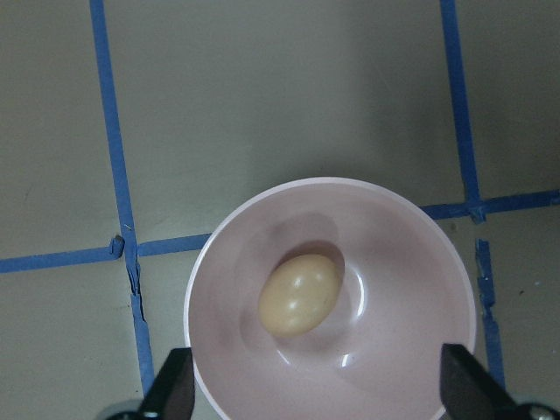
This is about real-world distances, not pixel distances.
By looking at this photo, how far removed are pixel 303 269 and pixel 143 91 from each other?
0.543 feet

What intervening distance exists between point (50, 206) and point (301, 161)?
18.2cm

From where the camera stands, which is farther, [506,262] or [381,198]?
[506,262]

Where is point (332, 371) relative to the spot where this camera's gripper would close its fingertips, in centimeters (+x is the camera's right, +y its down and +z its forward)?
(2.0, 4.8, 10.5)

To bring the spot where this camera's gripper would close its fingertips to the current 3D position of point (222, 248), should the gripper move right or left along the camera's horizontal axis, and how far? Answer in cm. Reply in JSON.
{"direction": "left", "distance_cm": 4.6}

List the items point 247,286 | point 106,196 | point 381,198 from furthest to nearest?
1. point 106,196
2. point 247,286
3. point 381,198

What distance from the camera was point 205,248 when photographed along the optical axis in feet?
0.694

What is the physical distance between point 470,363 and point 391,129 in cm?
17.8

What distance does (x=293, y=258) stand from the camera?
0.252m

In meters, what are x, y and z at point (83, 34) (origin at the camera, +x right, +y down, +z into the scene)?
(-0.141, -0.123, 0.284)

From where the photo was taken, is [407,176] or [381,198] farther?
[407,176]

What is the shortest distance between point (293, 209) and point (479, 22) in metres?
0.178

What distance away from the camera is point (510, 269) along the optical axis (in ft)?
0.888

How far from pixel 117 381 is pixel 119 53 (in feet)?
0.761

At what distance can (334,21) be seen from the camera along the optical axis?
273 mm

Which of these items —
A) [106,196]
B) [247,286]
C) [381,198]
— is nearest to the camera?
[381,198]

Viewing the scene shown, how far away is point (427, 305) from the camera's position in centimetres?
23.5

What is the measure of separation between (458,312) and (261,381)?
12.2 cm

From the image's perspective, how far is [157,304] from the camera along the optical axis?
0.939 feet

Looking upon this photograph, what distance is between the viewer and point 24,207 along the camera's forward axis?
290 mm

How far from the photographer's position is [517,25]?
10.47 inches

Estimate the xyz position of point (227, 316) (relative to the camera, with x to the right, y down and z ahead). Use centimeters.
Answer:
(-3.5, 6.6, 24.9)

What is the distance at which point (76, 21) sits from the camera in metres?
0.284

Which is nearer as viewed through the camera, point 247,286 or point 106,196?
point 247,286

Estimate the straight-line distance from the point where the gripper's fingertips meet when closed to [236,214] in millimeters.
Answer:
85

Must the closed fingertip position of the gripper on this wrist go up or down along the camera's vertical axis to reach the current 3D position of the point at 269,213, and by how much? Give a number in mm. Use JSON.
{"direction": "up", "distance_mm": 56}

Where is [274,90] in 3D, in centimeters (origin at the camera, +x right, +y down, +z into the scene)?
(-0.7, -8.1, 27.7)
